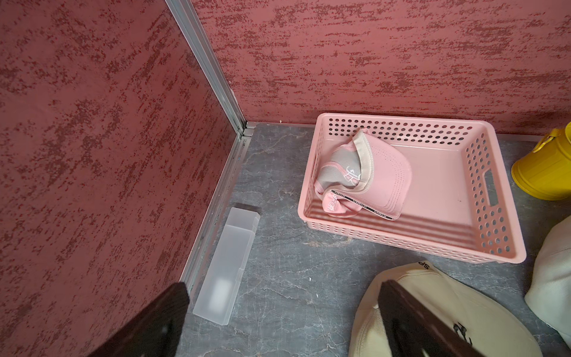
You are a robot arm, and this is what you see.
The pink baseball cap at (379, 191) sideways from the fingers: how far, in centimetres?
20.7 centimeters to the right or so.
The tan baseball cap at (480, 320) sideways from the fingers: how far, in centimetres?
30.5 centimeters to the right or so.
In the gripper's frame of reference, is the tan baseball cap at (480, 320) up or down from the jaws' axis, and how much, in centimetres?
A correction of 23.6 centimeters down.
Tool tip moves 20 centimeters along its heading. Still short of the tan baseball cap at (480, 320) afterwards? (yes/no)
No
How far does the camera sit from the pink baseball cap at (379, 191), in centimetres?
About 43.1 centimeters.
